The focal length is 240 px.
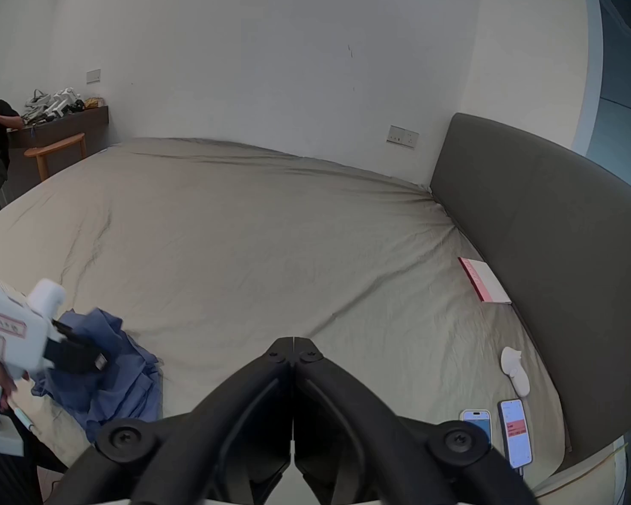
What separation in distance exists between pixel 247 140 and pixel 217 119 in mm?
231

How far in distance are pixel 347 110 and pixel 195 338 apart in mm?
1256

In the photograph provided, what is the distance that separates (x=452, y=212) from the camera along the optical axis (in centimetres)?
105.9

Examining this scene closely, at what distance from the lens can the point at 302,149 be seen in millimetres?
1291

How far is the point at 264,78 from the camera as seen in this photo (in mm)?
1052

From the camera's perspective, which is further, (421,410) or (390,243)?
(390,243)

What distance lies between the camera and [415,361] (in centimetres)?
42.7

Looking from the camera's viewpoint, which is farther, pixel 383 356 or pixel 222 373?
pixel 383 356

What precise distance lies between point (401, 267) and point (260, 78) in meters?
1.17

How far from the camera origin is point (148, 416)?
0.23 meters

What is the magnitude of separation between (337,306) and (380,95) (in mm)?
1144

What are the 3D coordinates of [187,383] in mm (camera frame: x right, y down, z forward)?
(-191, 206, 305)

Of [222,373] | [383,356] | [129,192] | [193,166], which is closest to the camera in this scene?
[222,373]

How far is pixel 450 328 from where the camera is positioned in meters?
0.51

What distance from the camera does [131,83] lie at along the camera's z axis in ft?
3.27

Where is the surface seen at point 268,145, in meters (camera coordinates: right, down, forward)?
(-0.263, -0.613, 1.278)

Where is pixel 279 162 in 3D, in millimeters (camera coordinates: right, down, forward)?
(-177, -453, 1152)

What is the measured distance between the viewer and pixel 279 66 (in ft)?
3.32

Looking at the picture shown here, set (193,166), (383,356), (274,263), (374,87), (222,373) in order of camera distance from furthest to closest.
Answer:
(374,87) → (193,166) → (274,263) → (383,356) → (222,373)

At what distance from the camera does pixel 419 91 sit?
41.15 inches

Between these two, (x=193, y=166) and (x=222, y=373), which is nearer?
(x=222, y=373)

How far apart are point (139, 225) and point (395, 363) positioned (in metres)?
0.72

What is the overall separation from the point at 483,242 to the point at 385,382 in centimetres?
73.2
